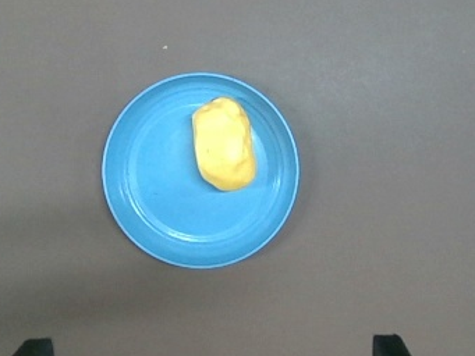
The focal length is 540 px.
After a pan to centre the plate located at (151, 196) that goes twice as far as needed, on which side of centre does the plate located at (151, 196) end up, left or right?
Answer: right
Which way does the plate located at (151, 196) travel if it's shoved outward, away from the photo's middle, right or left?
Answer: left
